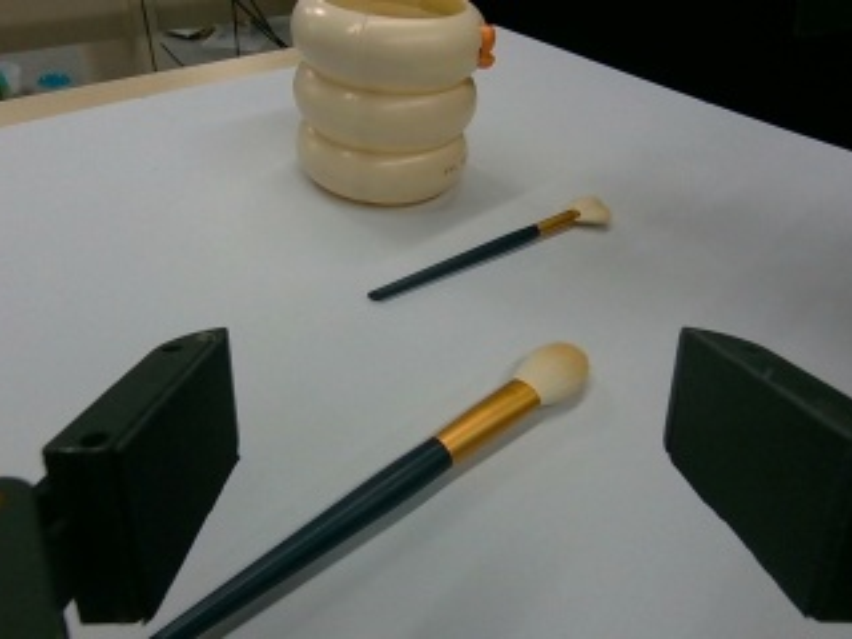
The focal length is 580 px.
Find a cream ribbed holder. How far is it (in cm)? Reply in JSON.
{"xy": [392, 51], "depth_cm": 26.5}
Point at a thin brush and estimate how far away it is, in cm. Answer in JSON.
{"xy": [549, 376], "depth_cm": 22.4}
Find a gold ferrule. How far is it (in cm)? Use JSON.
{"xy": [491, 416], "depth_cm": 20.9}
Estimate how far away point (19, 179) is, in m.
0.318
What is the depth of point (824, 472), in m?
0.068
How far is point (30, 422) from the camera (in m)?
0.200
